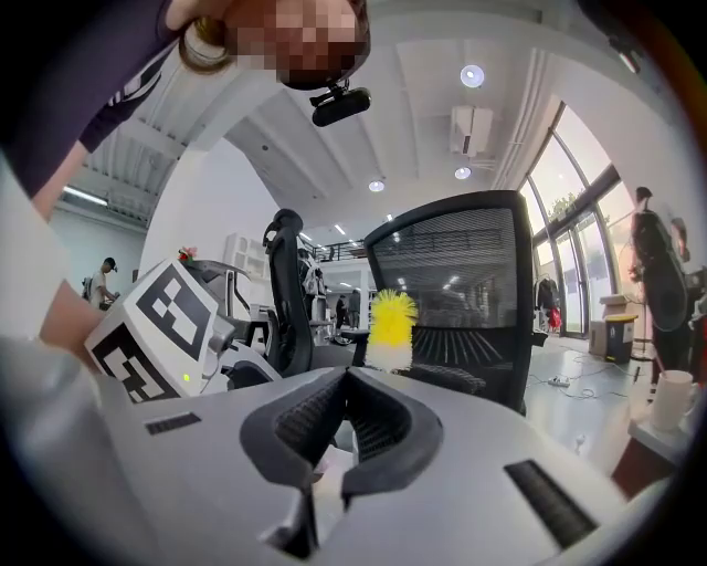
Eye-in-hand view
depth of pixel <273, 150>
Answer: 4.010 m.
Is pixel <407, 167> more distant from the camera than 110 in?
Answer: Yep.
